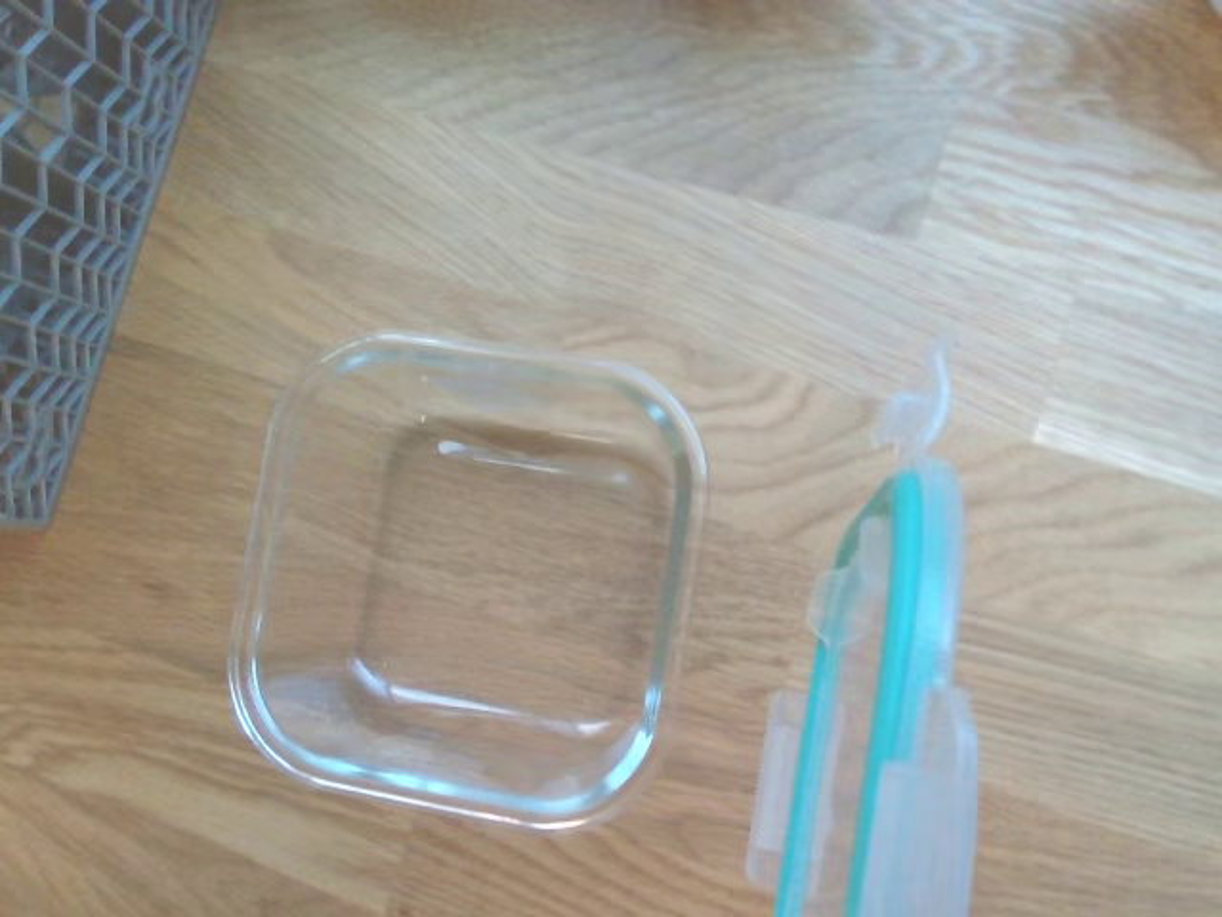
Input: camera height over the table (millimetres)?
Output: 363 millimetres
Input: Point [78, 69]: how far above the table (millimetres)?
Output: 54 millimetres
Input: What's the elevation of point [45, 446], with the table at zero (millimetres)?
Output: 16 millimetres
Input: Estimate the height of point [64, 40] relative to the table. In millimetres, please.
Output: 67 millimetres
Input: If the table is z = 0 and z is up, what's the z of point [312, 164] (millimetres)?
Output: 0 millimetres
